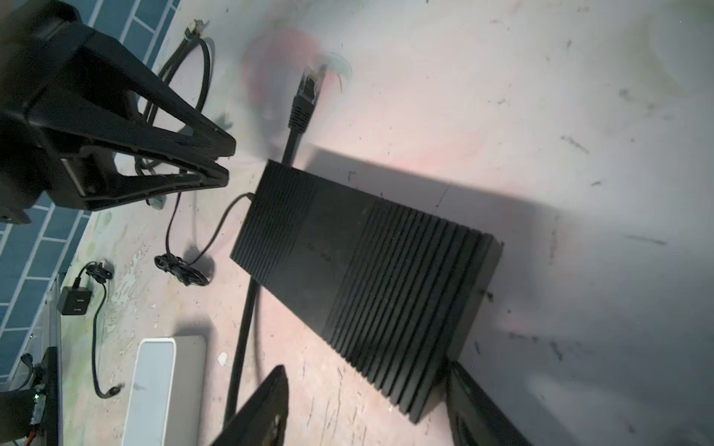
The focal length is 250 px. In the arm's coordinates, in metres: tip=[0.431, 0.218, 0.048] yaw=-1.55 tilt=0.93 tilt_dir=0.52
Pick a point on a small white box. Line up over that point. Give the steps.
Small white box: at (167, 383)
Going straight down, the gripper lands at: (365, 375)
Gap right in the picture ≈ -0.176 m
Gap up in the picture ≈ -0.022 m
Picture right, in the arm's axes = (cos(yaw), sin(yaw)) = (cos(-1.55), sin(-1.55)) = (0.021, -1.000)
Picture up, in the arm's axes = (-sin(yaw), cos(yaw)) = (1.000, 0.021)
Move = gap right × picture right + gap up × picture up = -0.176 × (0.021, -1.000) + (-0.022) × (1.000, 0.021) = (-0.026, 0.176) m
Target = tip + move = (0.431, 0.218) + (-0.026, 0.176) = (0.405, 0.394) m
Length of the move = √((-0.026)² + 0.176²) = 0.178 m
Lined up before the move (within 0.02 m)? 0.178 ≥ 0.02, so no
